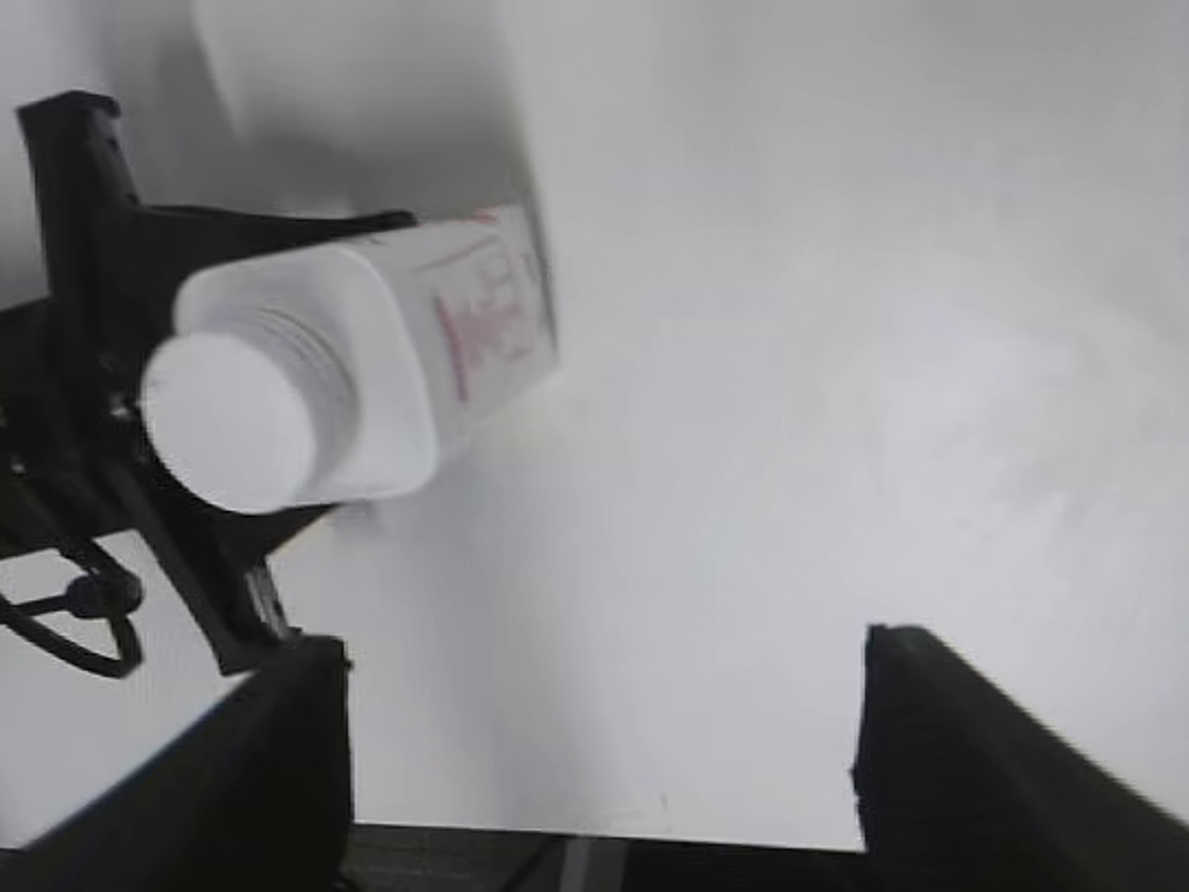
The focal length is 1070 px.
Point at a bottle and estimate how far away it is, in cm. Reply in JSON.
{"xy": [327, 371], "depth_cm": 21.8}
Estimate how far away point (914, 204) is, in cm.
27.6
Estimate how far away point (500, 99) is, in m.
0.298
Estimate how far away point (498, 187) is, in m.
0.307
